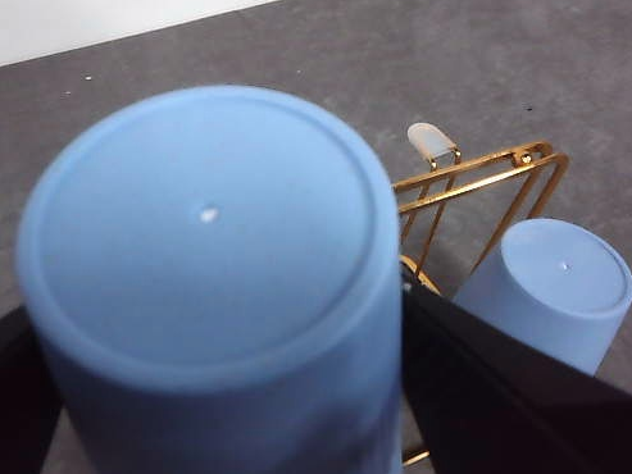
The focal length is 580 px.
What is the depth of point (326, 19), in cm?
67.5
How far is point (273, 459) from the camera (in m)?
0.081
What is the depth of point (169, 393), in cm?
7.3
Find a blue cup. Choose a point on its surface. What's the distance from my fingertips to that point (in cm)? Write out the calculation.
Where the fingertips would meet: at (233, 291), depth ≈ 13.3 cm
Blue cup: at (208, 242), depth ≈ 8.6 cm
Forward = object depth − fingertip depth = 8.6 − 13.3 = -4.7 cm
Right of the fingertips ≈ -0.4 cm
Down from the fingertips ≈ -1.7 cm
Distance = √(forward² + right² + down²) = √((-4.7)² + (-0.4)² + (-1.7)²) = 5.0 cm
